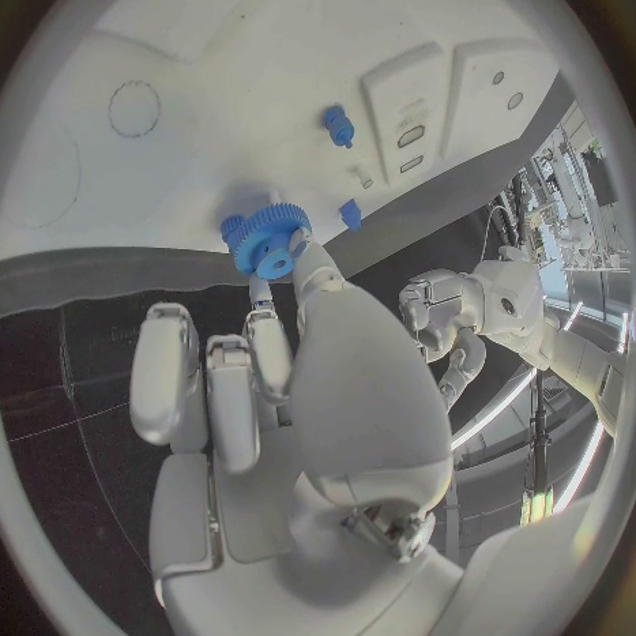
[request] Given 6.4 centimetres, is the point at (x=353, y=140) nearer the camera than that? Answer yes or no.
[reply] No.
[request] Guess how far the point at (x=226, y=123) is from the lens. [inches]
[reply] 2.5
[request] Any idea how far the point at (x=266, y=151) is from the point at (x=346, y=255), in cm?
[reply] 30.6
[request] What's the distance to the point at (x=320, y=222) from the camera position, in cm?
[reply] 20.7
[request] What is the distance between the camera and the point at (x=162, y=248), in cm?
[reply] 11.6
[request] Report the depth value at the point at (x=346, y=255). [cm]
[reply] 38.1
